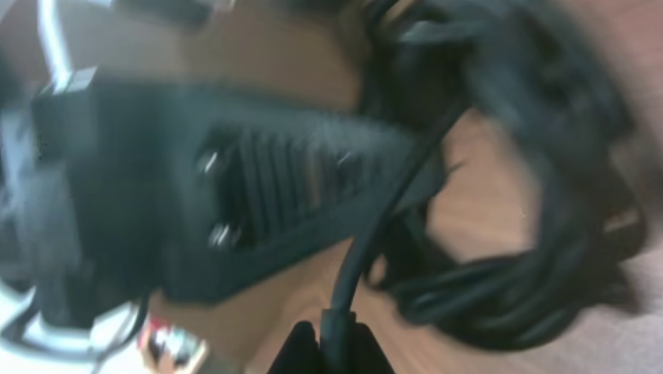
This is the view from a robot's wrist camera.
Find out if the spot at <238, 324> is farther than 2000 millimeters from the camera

No.

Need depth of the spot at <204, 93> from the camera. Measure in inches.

4.7 inches.

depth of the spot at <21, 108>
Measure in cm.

10.7 centimeters.

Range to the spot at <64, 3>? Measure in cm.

12.7 centimeters.

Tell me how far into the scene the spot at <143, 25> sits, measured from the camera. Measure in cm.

14.3 centimeters.

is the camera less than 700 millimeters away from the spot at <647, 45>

Yes.

